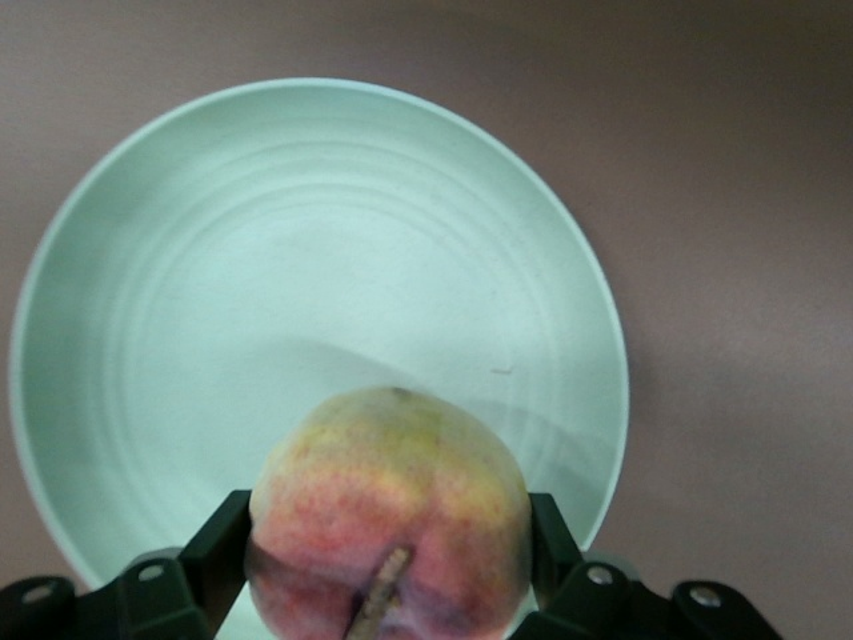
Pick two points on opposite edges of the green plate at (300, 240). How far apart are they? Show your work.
Actual size ≈ 22.4 cm
Edge pixels: (12, 347), (610, 298)
Apparent size = √((610 − 12)² + (347 − 298)²) = 600 px
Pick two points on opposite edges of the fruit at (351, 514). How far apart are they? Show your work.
Actual size ≈ 7.4 cm
Edge pixels: (251, 514), (529, 514)
Apparent size = 529 − 251 = 278 px
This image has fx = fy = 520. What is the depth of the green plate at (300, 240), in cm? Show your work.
Depth = focal length × actual size / apparent size = 520 × 22.4 / 600 = 19.4 cm
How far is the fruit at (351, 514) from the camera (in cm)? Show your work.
Depth = focal length × actual size / apparent size = 520 × 7.4 / 278 = 13.8 cm
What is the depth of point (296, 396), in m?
0.21
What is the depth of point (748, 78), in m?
0.19
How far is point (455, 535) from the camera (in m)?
0.12
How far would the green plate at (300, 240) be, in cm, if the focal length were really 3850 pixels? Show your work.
Depth = focal length × actual size / apparent size = 3850 × 22.4 / 600 = 143.7 cm
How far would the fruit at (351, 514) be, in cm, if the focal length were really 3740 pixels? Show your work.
Depth = focal length × actual size / apparent size = 3740 × 7.4 / 278 = 99.6 cm
